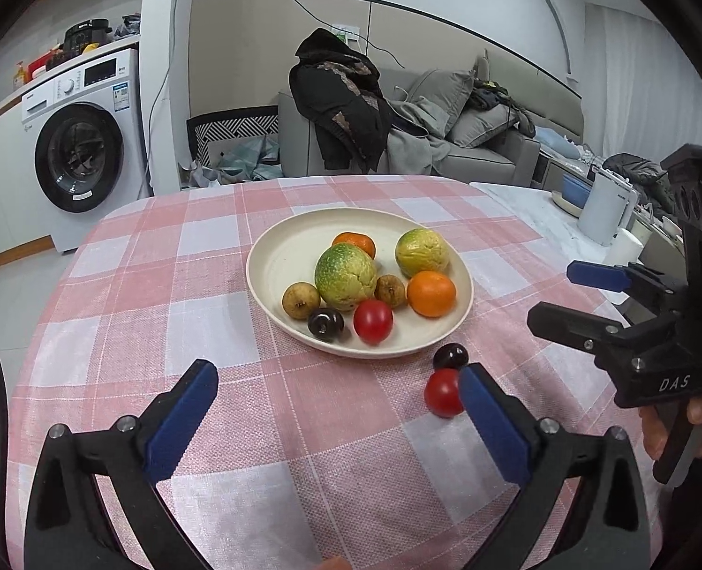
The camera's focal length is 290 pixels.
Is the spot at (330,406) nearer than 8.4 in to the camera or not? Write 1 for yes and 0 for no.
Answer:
1
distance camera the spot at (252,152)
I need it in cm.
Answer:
141.7 cm.
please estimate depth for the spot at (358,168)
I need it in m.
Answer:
0.954 m.
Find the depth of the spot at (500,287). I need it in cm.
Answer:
28.0 cm.
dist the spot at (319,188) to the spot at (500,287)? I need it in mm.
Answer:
289 mm.
